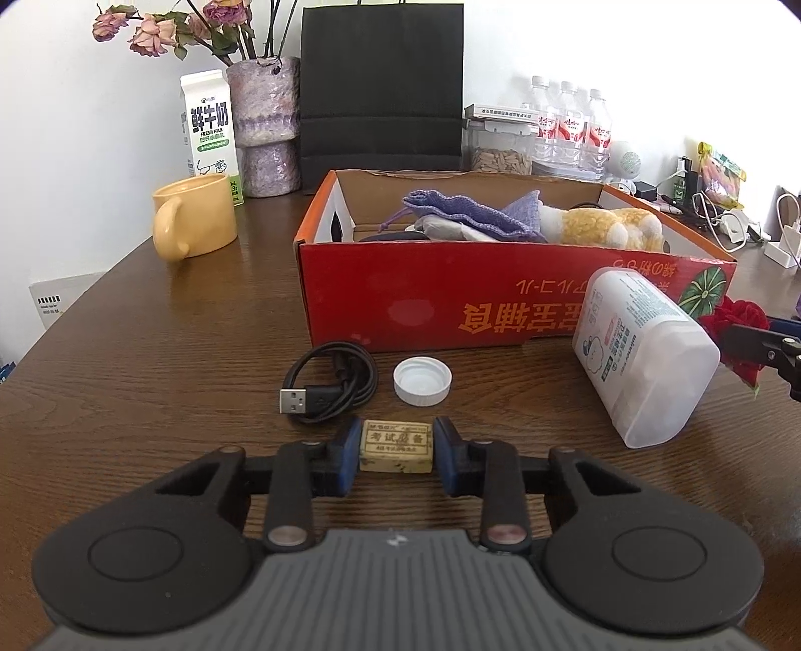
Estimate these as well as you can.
- Please work out how wide the white bottle cap is.
[A] 0.3 cm
[B] 1.5 cm
[C] 0.7 cm
[D] 3.0 cm
- D
- depth of the white plastic container
[A] 22.6 cm
[B] 14.2 cm
[C] 35.9 cm
[D] 8.9 cm
- B
- Estimate the distance that separates the small beige eraser located at (x=396, y=446) and the purple knitted pouch located at (x=450, y=213).
[A] 7.5 cm
[B] 1.7 cm
[C] 3.6 cm
[D] 15.7 cm
- D
- Nearer to camera: the purple knitted pouch, or the yellow mug?
[A] the yellow mug
[B] the purple knitted pouch
- B
